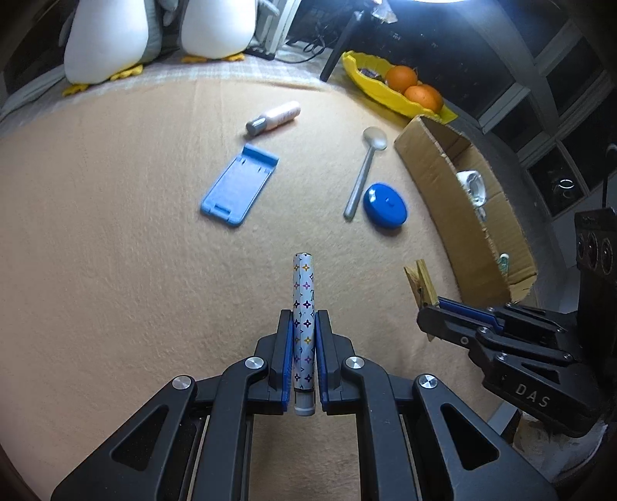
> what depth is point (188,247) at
From the lens, point (188,247) is about 0.154 meters away.
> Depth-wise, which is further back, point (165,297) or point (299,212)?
Of point (165,297) and point (299,212), the one with the larger depth is point (299,212).
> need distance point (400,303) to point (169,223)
Point (169,223) lies at a distance from point (400,303) of about 0.201 meters.
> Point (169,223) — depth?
The depth of point (169,223) is 0.154 meters.
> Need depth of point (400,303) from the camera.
The distance from the camera to point (400,303) is 0.195 meters.
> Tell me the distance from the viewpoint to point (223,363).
Measured from the camera, point (223,363) is 0.133 meters away.
